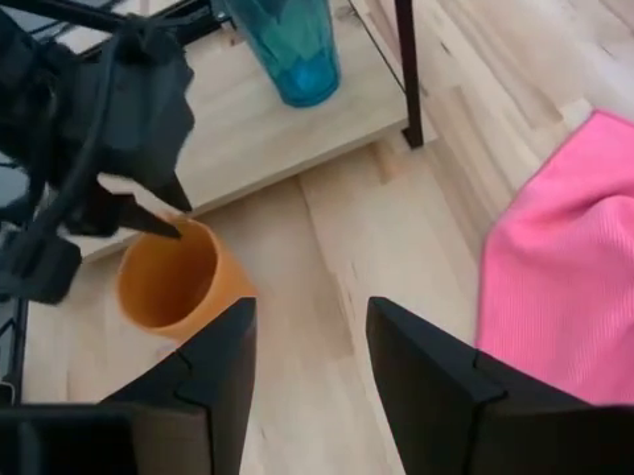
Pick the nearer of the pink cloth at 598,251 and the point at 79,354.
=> The pink cloth at 598,251 is closest.
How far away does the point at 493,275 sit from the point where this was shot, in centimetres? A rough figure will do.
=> That's 33 cm.
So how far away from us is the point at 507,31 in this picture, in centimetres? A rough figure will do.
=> It's roughly 44 cm from the lens.
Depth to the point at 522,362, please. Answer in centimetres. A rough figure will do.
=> 30 cm or so.
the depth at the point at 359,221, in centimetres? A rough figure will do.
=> Looks like 39 cm.
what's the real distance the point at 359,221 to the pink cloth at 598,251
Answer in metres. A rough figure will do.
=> roughly 0.18 m
